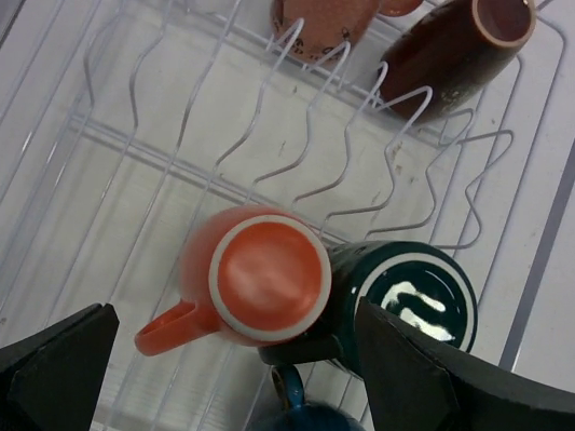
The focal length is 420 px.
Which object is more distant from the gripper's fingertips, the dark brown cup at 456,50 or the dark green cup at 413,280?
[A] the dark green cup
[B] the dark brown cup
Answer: B
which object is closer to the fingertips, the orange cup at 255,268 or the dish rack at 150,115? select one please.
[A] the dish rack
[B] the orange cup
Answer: B
